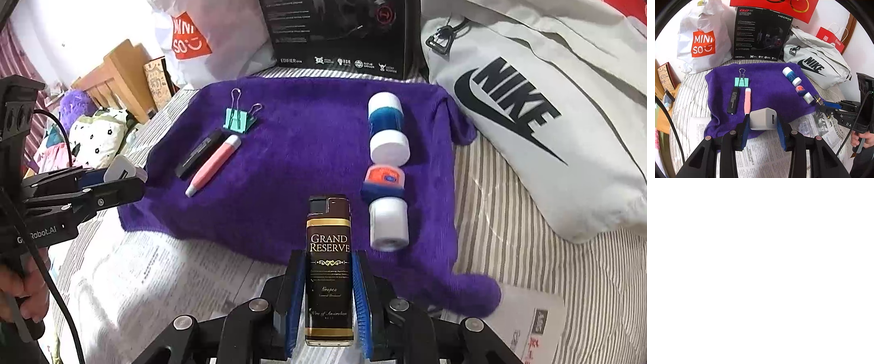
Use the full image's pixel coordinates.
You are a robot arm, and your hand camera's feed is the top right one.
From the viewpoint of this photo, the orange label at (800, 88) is 0.270 metres away.
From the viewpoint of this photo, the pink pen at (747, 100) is 0.214 metres away.
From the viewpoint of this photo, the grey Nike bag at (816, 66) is 0.298 metres away.
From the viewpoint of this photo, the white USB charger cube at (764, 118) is 0.097 metres away.
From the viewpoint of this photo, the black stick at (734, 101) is 0.206 metres away.
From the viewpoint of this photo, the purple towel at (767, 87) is 0.268 metres away.
